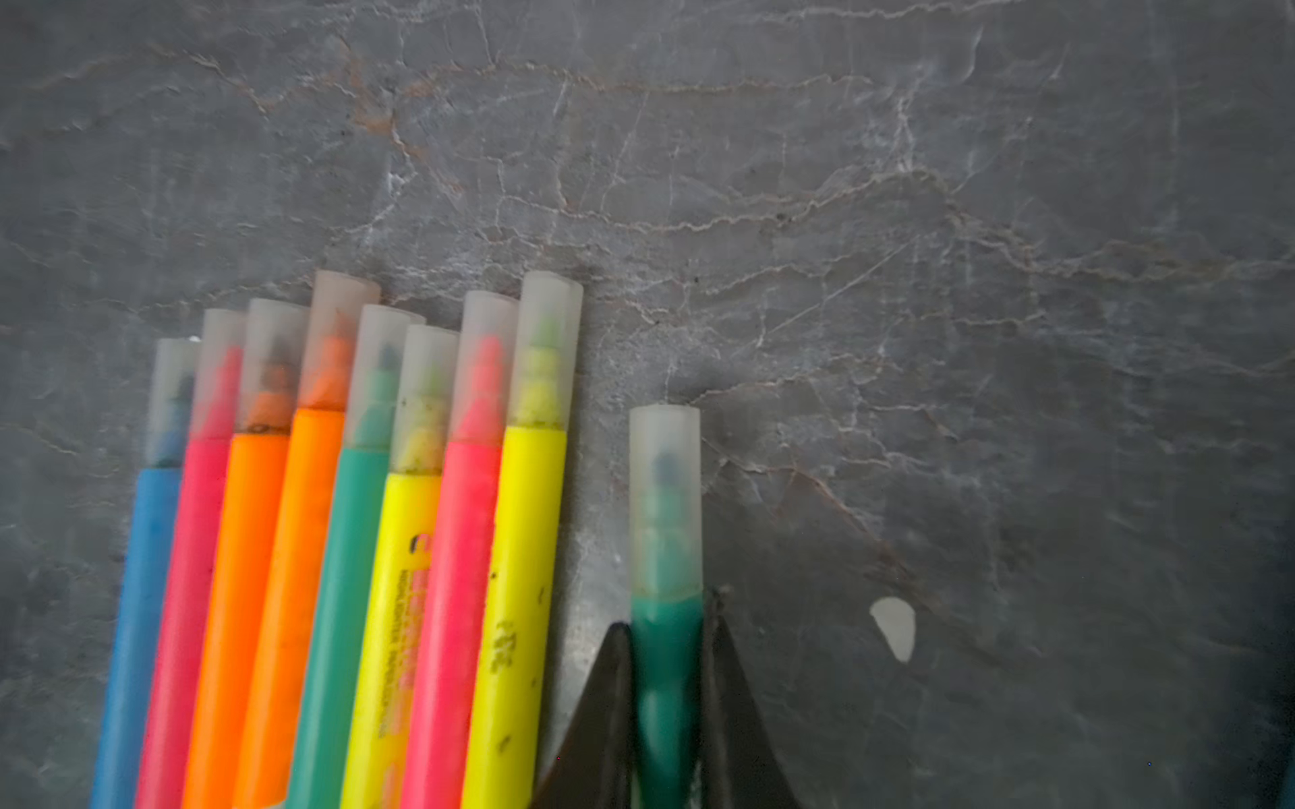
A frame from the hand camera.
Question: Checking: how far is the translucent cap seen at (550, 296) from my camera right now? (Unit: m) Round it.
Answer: Around 0.11 metres.

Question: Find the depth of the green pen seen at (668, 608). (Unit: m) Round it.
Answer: 0.09 metres or so.

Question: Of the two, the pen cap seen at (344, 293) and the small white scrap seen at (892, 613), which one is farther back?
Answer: That would be the pen cap.

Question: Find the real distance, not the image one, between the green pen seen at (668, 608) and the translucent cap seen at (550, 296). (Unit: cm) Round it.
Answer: Close to 7 centimetres.

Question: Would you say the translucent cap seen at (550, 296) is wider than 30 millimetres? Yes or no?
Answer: no

